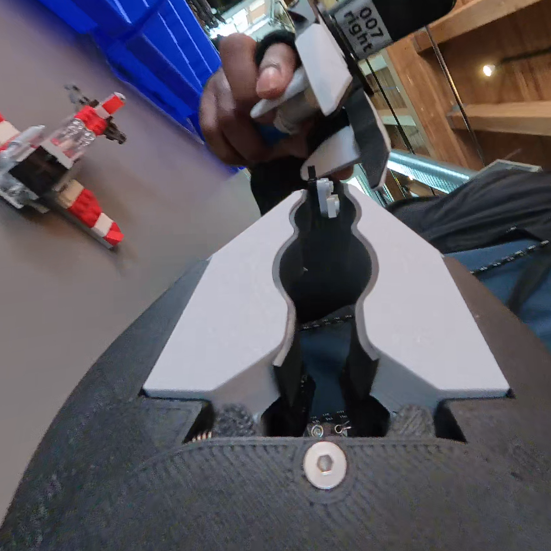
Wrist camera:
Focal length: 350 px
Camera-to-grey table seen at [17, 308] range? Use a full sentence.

The distance between the lens and the grey table seen at [17, 308] is 6.3 inches.

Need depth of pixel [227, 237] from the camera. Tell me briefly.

The camera is separated from pixel [227, 237] by 17.7 inches.

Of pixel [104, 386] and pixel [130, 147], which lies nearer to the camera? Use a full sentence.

Out of pixel [104, 386] and pixel [130, 147], closest to the camera is pixel [104, 386].

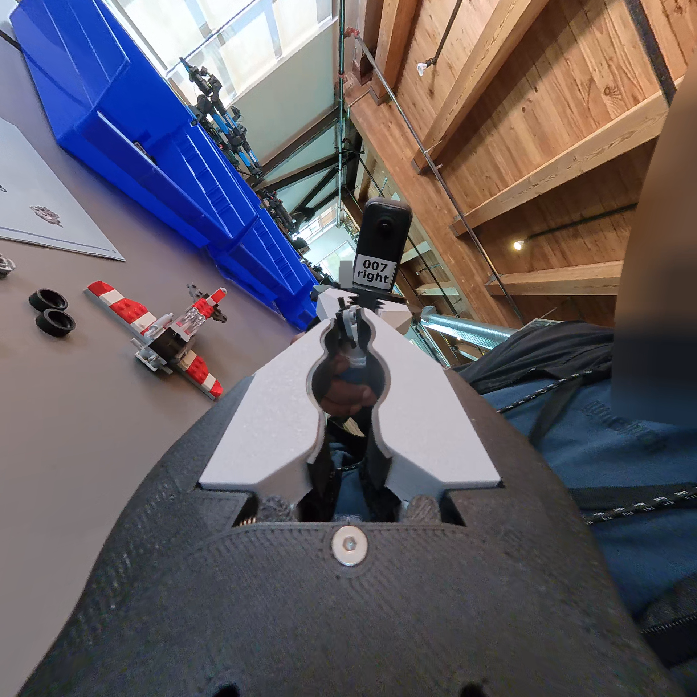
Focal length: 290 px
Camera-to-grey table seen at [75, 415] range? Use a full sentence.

The distance between the lens and the grey table seen at [75, 415] is 5.5 inches.

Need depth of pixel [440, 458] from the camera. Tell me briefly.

The camera is separated from pixel [440, 458] by 2.7 inches.

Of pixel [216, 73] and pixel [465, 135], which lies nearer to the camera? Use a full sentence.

Out of pixel [216, 73] and pixel [465, 135], closest to the camera is pixel [216, 73].

